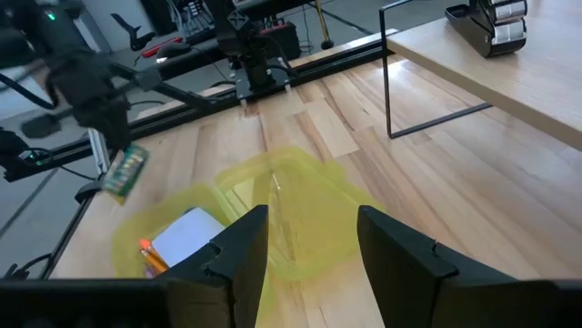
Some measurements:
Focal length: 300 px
Find the distance between pixel (268, 258) and the camera.
Answer: Roughly 33.0 cm.
Out of pixel (98, 185) and pixel (428, 248), which one is the farther away?
Answer: That's pixel (98, 185).
Answer this for the image: pixel (53, 155) closer to the camera than pixel (310, 248)?
Answer: no
Pixel (175, 131) is how far from the camera?
Answer: That's 66.9 cm.
What is the depth value of pixel (364, 232)?
Answer: Looks like 9.9 cm.
